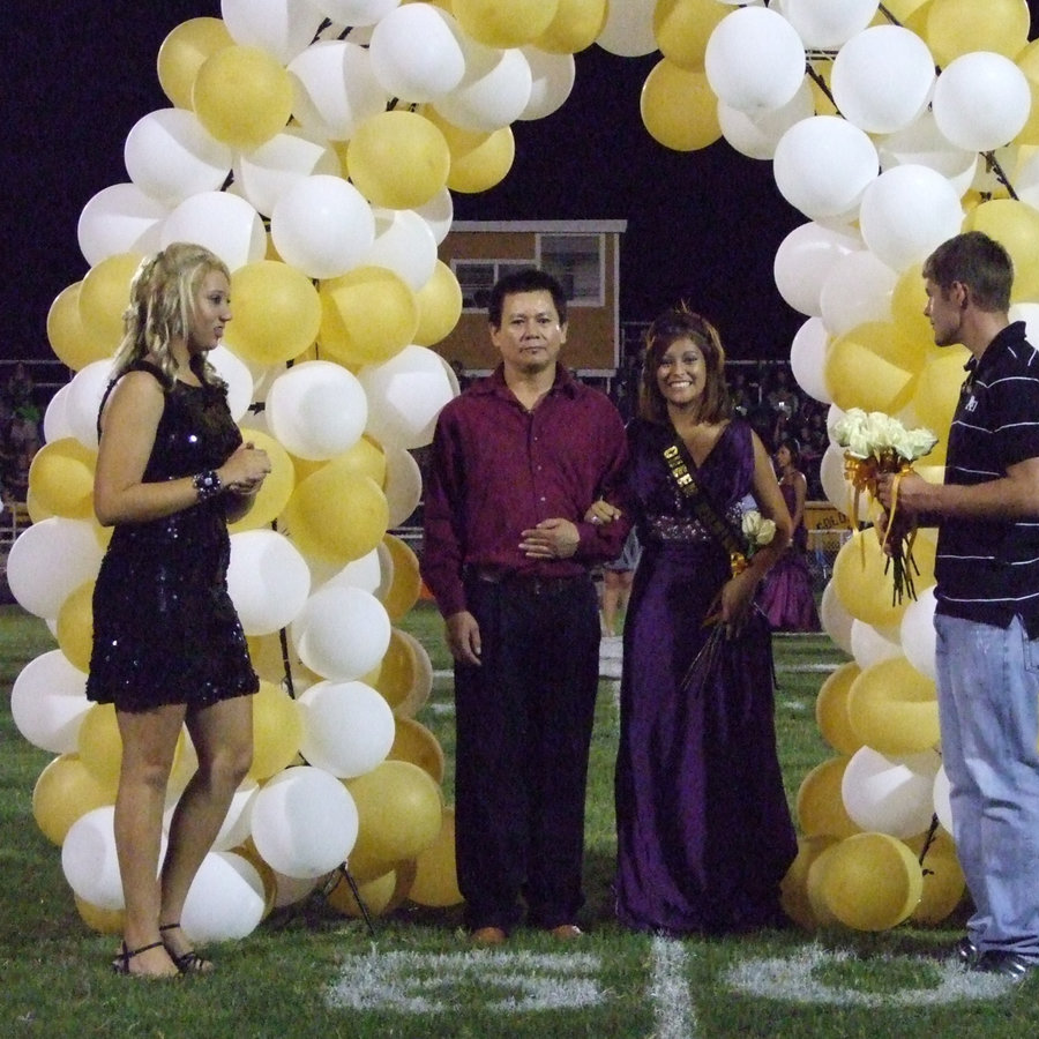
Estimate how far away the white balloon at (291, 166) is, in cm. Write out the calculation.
Opposite edges: (241, 194), (327, 143)
Actual size ≈ 30.0 cm
Size in the image = √((327 - 241)² + (194 - 143)²) = 100 px
Focal length ≈ 1910 px
Depth = focal length × actual size / size in the image = 1910 × 30.0 / 100 = 573.0 cm
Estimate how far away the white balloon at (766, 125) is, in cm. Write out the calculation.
Opposite edges: (722, 135), (815, 110)
Actual size ≈ 30.7 cm
Size in the image = √((815 - 722)² + (135 - 110)²) = 96 px
Depth = focal length × actual size / size in the image = 1910 × 30.7 / 96 = 610.8 cm
